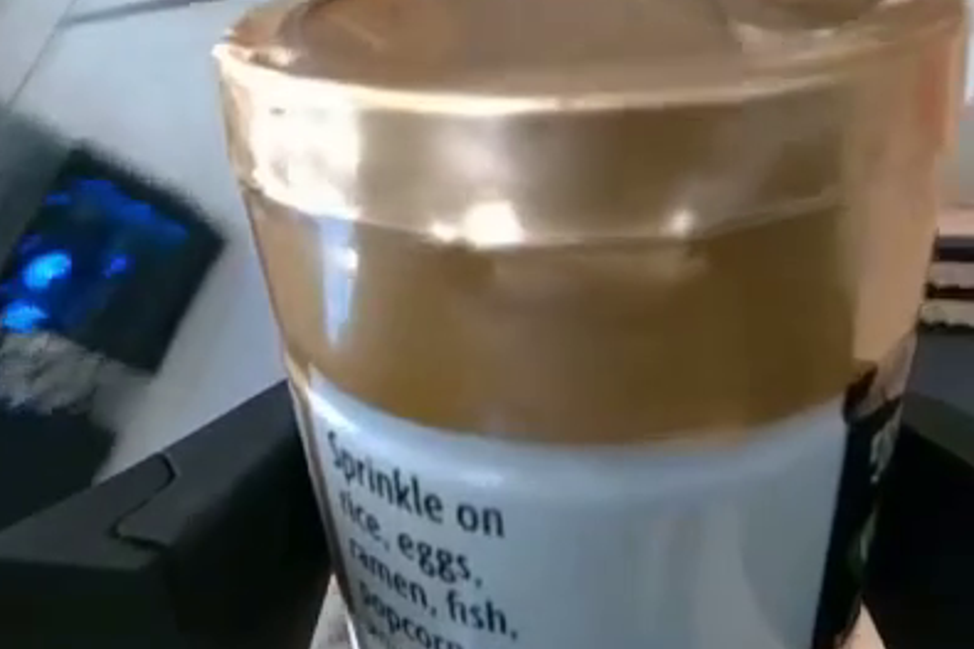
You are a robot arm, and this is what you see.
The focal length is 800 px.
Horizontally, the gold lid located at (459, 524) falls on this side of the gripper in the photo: left
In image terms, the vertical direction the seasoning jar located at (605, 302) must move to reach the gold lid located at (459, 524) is down.
